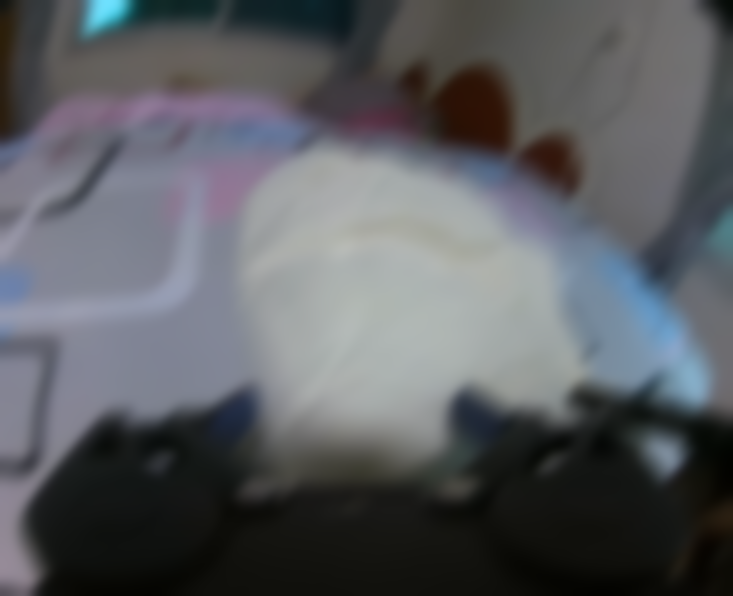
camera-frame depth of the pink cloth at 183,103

About 615 millimeters.

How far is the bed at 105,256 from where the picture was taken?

About 241 millimeters.

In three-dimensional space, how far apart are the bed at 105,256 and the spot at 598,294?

About 667 millimeters.

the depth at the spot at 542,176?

About 1117 millimeters.

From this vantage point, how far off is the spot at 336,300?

About 158 millimeters.

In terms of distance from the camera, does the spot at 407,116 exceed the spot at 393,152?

Yes.

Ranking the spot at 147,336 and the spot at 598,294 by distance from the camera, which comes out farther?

The spot at 598,294.

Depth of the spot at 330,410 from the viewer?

About 130 millimeters.

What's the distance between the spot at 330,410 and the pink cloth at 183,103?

About 818 millimeters.

